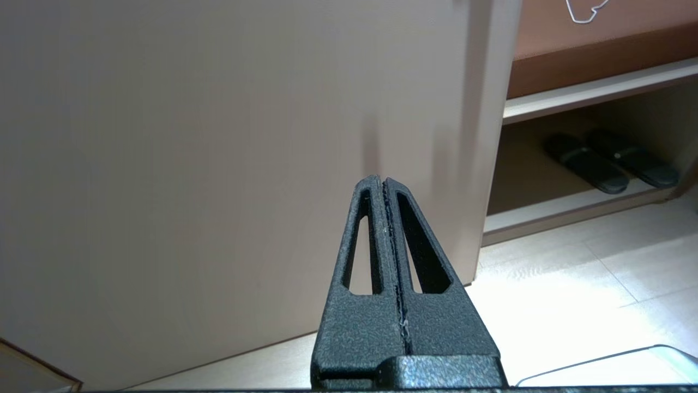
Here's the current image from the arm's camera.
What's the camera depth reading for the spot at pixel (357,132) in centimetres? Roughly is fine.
Seen from the camera, the spot at pixel (357,132) lies at a depth of 53 centimeters.

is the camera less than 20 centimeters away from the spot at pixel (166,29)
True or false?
False.

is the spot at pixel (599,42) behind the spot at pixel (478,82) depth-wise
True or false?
True.

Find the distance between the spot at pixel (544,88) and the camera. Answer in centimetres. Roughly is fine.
Relative to the camera, the spot at pixel (544,88) sits at a depth of 73 centimeters.

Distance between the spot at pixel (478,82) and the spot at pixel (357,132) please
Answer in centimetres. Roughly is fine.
The estimated distance from the spot at pixel (357,132) to the spot at pixel (478,82) is 20 centimeters.

